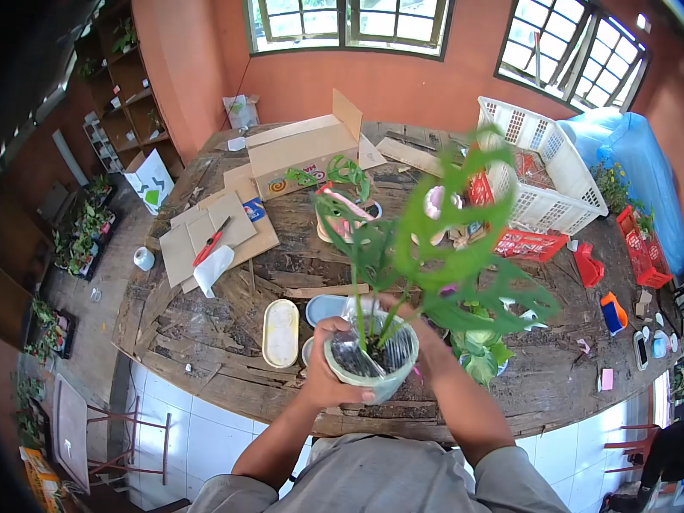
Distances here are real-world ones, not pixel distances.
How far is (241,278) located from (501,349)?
69.0cm

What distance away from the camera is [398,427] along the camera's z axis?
0.499m

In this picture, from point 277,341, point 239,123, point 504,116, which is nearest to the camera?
point 277,341

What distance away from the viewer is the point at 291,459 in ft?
0.969

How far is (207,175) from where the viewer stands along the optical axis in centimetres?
93.0

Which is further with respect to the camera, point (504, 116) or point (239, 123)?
point (239, 123)

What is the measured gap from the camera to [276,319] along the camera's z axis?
0.618m

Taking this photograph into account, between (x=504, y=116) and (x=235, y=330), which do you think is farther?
(x=504, y=116)

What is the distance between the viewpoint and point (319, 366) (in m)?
0.306

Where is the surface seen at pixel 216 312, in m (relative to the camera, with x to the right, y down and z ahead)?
(-0.344, 0.147, 0.647)

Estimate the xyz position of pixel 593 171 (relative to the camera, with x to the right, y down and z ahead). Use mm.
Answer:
(1028, -372, 661)

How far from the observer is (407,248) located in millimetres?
218

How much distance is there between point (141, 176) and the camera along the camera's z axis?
4.335 ft

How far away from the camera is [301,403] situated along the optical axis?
0.301 metres

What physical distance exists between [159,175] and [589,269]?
241.8cm

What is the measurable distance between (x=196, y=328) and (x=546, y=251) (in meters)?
1.096

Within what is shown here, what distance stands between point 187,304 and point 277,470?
1.794 feet

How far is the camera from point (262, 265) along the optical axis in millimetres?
721

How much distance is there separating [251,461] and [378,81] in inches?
86.66

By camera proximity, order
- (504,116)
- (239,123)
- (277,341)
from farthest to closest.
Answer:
1. (239,123)
2. (504,116)
3. (277,341)

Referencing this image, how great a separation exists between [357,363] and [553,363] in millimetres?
678

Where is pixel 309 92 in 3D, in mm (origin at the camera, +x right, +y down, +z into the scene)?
(-309, -1432, 1963)

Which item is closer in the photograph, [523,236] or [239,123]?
[523,236]
